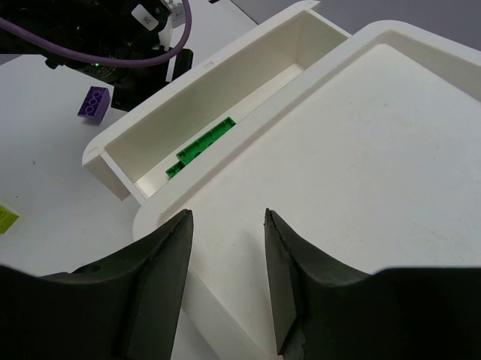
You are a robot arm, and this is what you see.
Which is the more faraway one, the purple brick or the green lego at (9, 217)?
the purple brick

I'm about to grab the purple brick. How wide is it (cm)? No need to be exact.
about 4 cm

how far is the green lego at (9, 217) from the purple brick at (95, 104) in real life
(Unit: cm) No need to be exact.
about 22 cm

